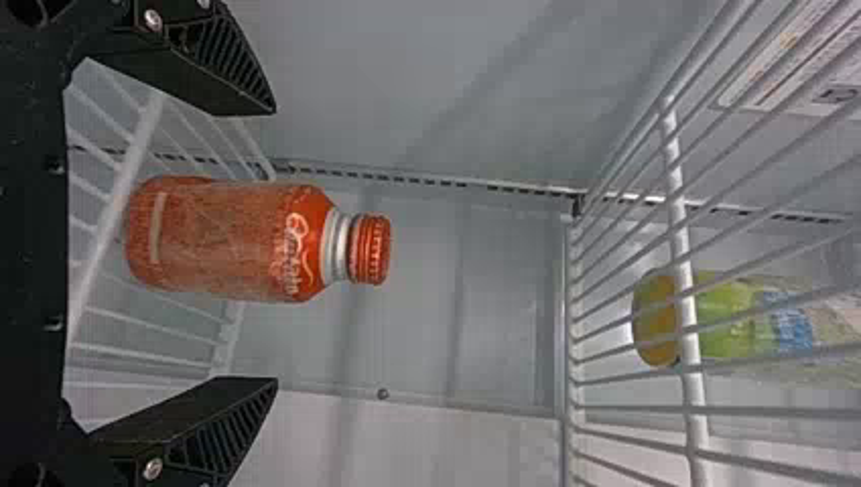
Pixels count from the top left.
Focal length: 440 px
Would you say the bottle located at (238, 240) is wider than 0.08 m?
No
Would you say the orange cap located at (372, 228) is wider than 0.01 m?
Yes
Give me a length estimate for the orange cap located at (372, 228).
0.035 m
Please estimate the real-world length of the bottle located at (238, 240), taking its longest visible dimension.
0.127 m
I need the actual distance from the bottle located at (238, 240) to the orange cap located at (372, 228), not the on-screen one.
0.065 m
